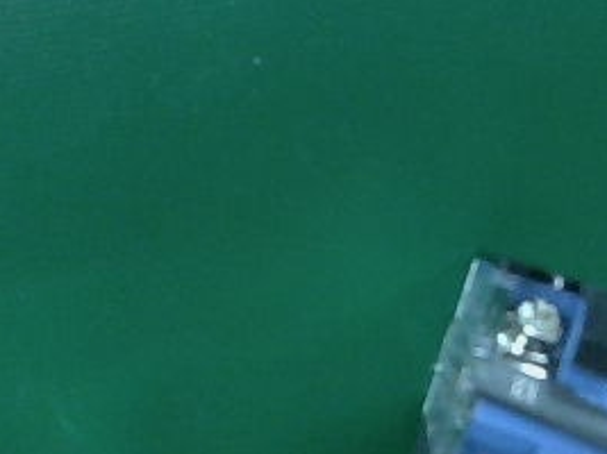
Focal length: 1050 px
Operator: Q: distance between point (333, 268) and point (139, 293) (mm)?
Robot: It's about 26mm.
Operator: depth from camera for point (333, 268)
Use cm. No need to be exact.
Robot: Somewhere near 14cm.
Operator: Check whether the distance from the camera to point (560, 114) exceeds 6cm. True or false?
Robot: True.
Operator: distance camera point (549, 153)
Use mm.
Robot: That's 139mm.
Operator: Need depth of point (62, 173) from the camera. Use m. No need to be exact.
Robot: I'd estimate 0.14m.
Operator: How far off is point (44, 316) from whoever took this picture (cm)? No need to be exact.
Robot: The depth is 15cm.
